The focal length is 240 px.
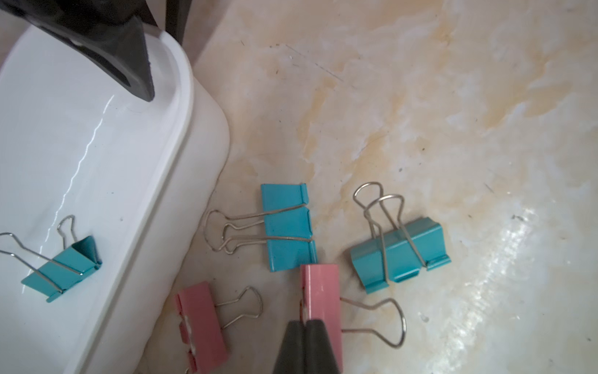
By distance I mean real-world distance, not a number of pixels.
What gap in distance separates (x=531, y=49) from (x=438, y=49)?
0.052 metres

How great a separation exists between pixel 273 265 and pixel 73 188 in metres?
0.206

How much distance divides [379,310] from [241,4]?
0.249 m

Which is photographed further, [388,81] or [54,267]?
[54,267]

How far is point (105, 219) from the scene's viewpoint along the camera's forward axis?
0.684ft

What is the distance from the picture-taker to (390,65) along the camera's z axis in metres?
0.173

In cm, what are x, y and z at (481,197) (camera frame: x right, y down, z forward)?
(10.8, 0.6, 14.3)

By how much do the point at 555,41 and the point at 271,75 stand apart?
183mm

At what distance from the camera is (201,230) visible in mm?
186

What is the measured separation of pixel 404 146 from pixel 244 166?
4.48 inches

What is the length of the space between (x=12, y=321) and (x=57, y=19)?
248mm

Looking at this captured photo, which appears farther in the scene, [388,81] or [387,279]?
[388,81]

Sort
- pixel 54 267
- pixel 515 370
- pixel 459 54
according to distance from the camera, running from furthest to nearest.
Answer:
pixel 54 267 → pixel 459 54 → pixel 515 370

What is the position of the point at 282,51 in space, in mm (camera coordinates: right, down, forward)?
(-13, -99, 198)

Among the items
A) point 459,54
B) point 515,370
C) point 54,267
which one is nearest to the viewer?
point 515,370

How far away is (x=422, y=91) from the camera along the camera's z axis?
0.164 metres

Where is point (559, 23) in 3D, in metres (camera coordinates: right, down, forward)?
(0.159, -0.093, 0.150)

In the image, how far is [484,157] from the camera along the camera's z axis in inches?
5.78

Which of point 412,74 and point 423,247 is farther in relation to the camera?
point 412,74

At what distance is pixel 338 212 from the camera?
16.3 centimetres

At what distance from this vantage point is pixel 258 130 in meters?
0.190

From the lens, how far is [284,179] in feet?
0.580

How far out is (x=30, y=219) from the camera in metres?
0.211
